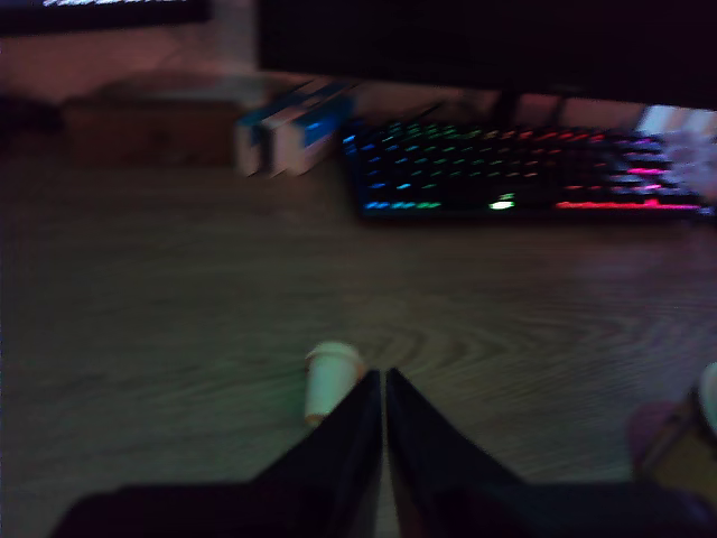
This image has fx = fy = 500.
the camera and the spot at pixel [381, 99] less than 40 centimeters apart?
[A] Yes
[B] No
B
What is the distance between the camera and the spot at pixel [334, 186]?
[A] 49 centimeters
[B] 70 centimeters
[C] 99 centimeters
A
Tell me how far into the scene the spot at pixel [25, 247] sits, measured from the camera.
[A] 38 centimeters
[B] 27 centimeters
A
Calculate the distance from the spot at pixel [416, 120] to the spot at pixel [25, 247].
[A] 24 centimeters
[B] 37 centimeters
B
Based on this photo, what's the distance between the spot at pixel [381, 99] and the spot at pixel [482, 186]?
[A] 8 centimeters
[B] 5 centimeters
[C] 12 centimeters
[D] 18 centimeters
D
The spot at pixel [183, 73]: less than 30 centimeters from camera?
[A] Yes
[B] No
B
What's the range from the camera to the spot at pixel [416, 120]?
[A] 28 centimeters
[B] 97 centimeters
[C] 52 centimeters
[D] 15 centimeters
C
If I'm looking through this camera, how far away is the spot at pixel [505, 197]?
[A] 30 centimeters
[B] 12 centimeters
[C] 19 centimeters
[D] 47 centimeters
D
